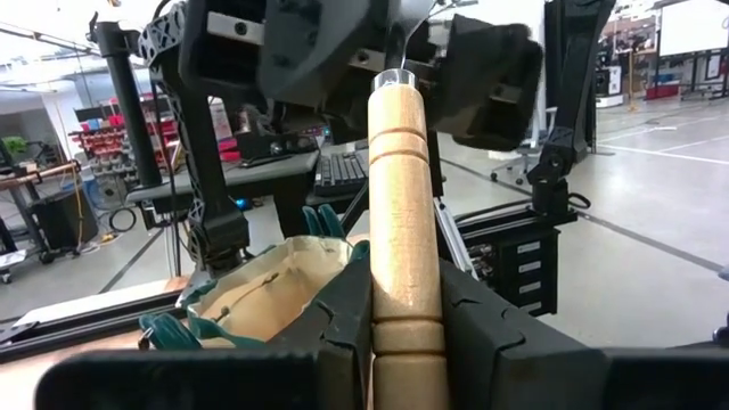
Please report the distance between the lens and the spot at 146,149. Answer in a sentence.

By my estimate, the spot at 146,149 is 952 mm from the camera.

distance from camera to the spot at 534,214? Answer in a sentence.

Looking through the camera, the spot at 534,214 is about 756 mm away.

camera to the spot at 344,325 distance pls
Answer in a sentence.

The distance from the camera to the spot at 344,325 comes out to 66 mm.

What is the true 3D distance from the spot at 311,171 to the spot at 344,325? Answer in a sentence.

As the crow flies, the spot at 311,171 to the spot at 344,325 is 1016 mm.

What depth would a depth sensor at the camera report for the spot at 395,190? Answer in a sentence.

The spot at 395,190 sits 98 mm from the camera.

